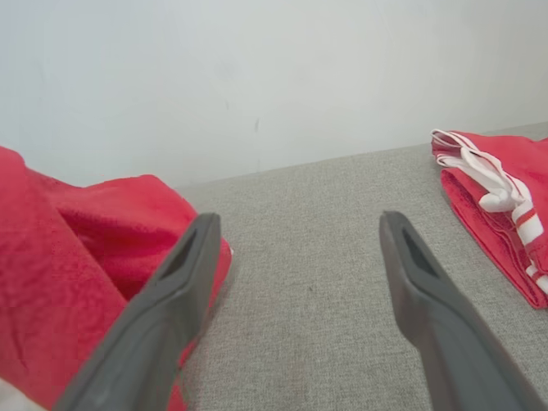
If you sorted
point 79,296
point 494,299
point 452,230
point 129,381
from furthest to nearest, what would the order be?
point 452,230 → point 494,299 → point 79,296 → point 129,381

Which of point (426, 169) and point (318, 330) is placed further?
point (426, 169)

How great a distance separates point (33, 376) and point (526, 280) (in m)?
0.217

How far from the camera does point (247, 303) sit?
0.779 ft

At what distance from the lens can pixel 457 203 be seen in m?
0.261

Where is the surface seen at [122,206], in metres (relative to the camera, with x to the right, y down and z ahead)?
(-0.079, 0.000, 0.218)

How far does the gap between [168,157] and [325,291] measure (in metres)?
0.405

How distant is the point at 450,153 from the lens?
30.3 centimetres

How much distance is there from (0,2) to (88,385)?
59.1cm

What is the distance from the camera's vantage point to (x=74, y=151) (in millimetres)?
585

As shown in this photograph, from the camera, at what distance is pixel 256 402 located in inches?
7.32

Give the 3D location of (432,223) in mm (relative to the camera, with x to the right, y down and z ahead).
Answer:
(106, 12, 260)

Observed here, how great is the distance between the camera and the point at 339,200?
314mm

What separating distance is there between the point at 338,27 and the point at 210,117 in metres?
0.202

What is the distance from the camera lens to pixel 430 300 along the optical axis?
0.255 feet

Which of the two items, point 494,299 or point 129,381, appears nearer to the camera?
point 129,381

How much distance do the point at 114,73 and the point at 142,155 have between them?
4.58 inches

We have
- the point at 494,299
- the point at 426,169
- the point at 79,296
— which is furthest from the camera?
the point at 426,169

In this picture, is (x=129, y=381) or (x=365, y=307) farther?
(x=365, y=307)

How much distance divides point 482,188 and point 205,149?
39.7cm

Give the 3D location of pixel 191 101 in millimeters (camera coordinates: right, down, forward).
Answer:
(-108, -137, 533)

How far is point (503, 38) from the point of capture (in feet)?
1.483

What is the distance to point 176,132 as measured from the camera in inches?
21.93
